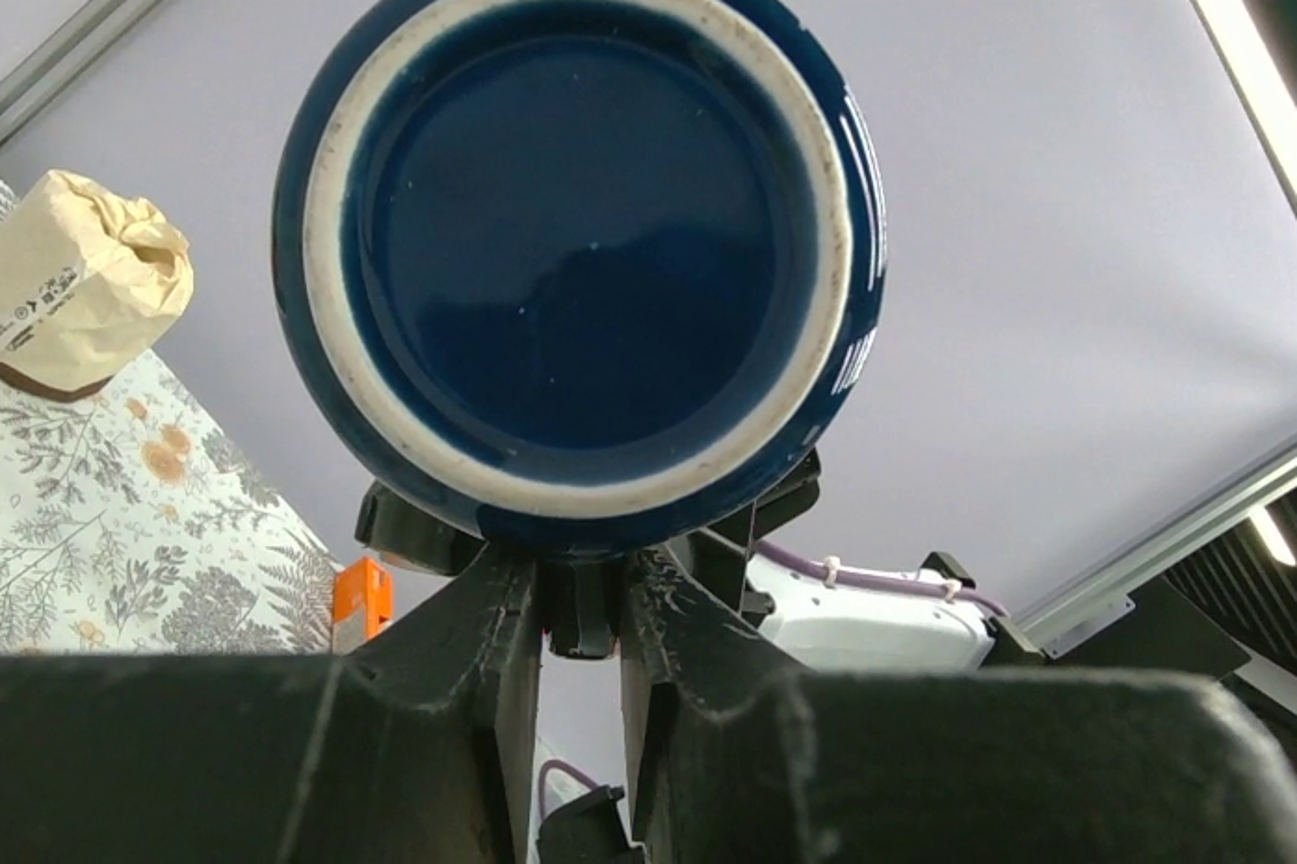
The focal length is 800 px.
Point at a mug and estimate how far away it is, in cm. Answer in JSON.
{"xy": [582, 233], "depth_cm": 10.4}
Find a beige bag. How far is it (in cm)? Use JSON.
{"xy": [67, 292], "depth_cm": 50.7}
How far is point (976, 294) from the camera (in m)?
0.779
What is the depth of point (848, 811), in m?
0.030
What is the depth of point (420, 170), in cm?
10.2
